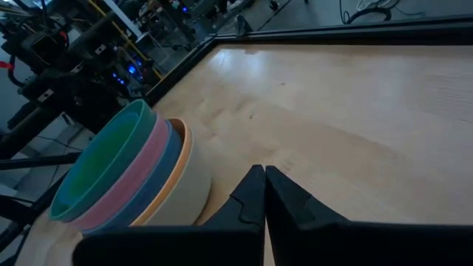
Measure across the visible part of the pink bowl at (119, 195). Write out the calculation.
Actual span ≈ 11.8 cm
Opposite edges: (84, 229), (167, 129)
Apparent span = √((167 - 84)² + (229 - 129)²) = 130 px
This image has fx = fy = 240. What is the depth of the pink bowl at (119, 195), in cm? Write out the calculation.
Depth = focal length × actual span / apparent span = 240 × 11.8 / 130 = 21.8 cm
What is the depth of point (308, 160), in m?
0.230
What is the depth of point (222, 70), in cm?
54.5
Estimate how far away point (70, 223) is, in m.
0.215
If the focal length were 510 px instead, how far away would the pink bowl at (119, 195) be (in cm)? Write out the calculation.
Depth = focal length × actual span / apparent span = 510 × 11.8 / 130 = 46.3 cm
